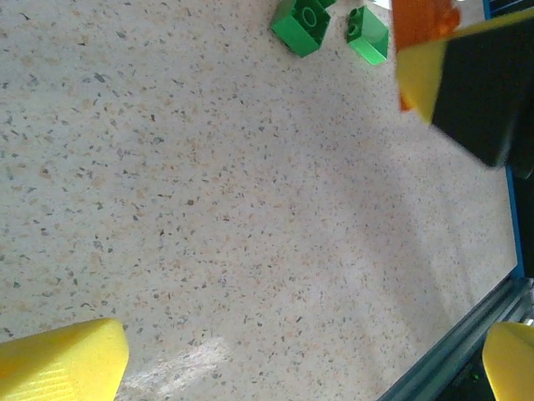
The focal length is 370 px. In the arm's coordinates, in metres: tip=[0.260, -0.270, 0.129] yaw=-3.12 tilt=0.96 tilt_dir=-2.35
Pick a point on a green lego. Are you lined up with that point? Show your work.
Green lego: pixel (367, 32)
Where the gripper would land if it went straight down: (132, 299)
Gap right in the picture ≈ 0.169 m
Gap up in the picture ≈ 0.206 m
Picture right, in the arm's axes = (cos(yaw), sin(yaw)) = (cos(-3.12), sin(-3.12)) = (-1.000, -0.022)
Picture up, in the arm's axes = (-sin(yaw), cos(yaw)) = (0.022, -1.000)
Move = gap right × picture right + gap up × picture up = 0.169 × (-1.000, -0.022) + 0.206 × (0.022, -1.000) = (-0.164, -0.210) m
New position = tip + move = (0.260, -0.270) + (-0.164, -0.210) = (0.096, -0.480) m
Distance to move = √((-0.164)² + (-0.210)²) = 0.266 m
Lined up (within 0.02 m)? 0.266 ≥ 0.02, so no
